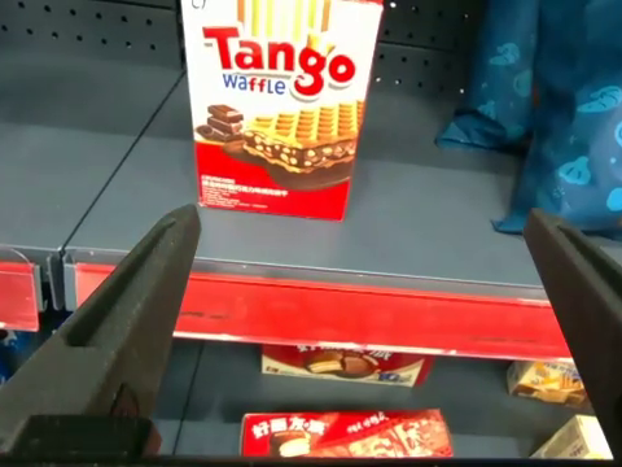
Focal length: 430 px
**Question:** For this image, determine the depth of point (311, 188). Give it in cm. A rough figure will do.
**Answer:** about 27 centimetres

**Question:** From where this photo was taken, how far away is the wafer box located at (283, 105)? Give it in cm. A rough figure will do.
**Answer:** about 23 centimetres

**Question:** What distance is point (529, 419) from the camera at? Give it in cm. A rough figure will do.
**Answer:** about 66 centimetres

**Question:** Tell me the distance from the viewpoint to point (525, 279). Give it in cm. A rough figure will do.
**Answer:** about 26 centimetres

